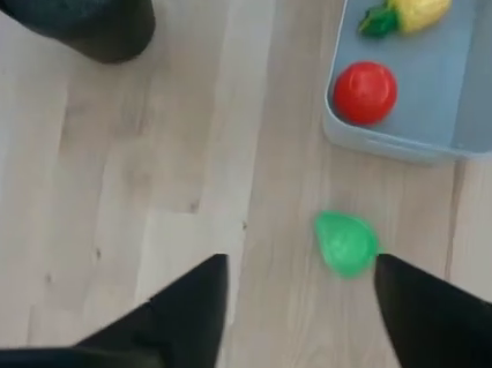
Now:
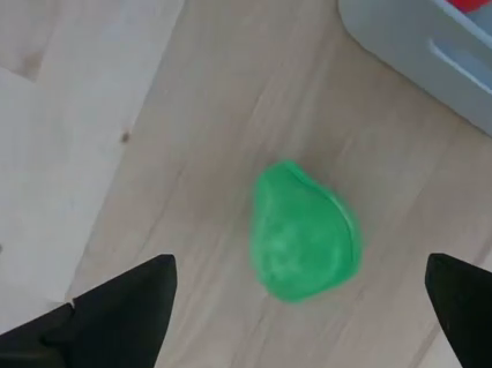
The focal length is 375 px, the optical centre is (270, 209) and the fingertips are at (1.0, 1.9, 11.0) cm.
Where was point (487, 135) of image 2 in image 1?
[424, 165]
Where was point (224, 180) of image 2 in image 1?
[298, 229]
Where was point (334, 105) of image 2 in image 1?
[339, 177]
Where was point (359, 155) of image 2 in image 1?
[361, 195]
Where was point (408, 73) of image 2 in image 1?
[369, 151]
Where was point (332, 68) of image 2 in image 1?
[332, 161]
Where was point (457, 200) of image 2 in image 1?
[423, 201]
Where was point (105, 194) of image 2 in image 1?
[242, 257]
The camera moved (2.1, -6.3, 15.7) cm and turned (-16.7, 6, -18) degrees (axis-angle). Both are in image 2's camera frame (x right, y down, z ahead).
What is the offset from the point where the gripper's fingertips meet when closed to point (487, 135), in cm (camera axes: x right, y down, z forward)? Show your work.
Same point in image 1: (424, 165)
Lens distortion: small
Corrected for the turn = (424, 165) rotated by (16.7, -6, 18) degrees = (411, 100)
Disparity in x = 411 - 487 = -76 px
Pixels from centre = 411 - 270 = 141 px
Depth = (focal length * move right - pixels from centre * move ahead) / disparity = (375 * 2.1 - 141 * 15.7) / (-76) = (787.5 - 2213.7) / (-76) = -1426.2 / (-76) = 18.8 cm
Right of the camera = (x - centre x) * depth / focal length = (487 - 270) * 18.8 / 375 = 10.9 cm
Down from the camera = (y - centre y) * depth / focal length = (135 - 209) * 18.8 / 375 = -3.7 cm
Offset = (right, down, depth) - fingertips = (10.9, -3.7, 18.8) - (1.0, 1.9, 11.0) = (9.9, -5.6, 7.8) cm
If I closed now, would that point be between the fingertips? no
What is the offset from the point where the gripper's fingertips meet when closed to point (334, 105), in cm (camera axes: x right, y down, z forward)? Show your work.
Same point in image 1: (339, 177)
Lens distortion: small
Corrected for the turn = (339, 177) rotated by (16.7, -6, 18) degrees = (327, 83)
Disparity in y = 83 - 105 = -22 px
Pixels from centre = 83 - 209 = -126 px
Depth = (focal length * move down - pixels from centre * move ahead) / disparity = (375 * (-6.3) - (-126) * 15.7) / (-22) = (-2362.5 - (-1978.2)) / (-22) = -384.3 / (-22) = 17.5 cm
Right of the camera = (x - centre x) * depth / focal length = (334 - 270) * 17.5 / 375 = 3.0 cm
Down from the camera = (y - centre y) * depth / focal length = (105 - 209) * 17.5 / 375 = -4.9 cm
Offset = (right, down, depth) - fingertips = (3.0, -4.9, 17.5) - (1.0, 1.9, 11.0) = (2.0, -6.8, 6.5) cm
If I closed now, would that point be between the fingertips? no
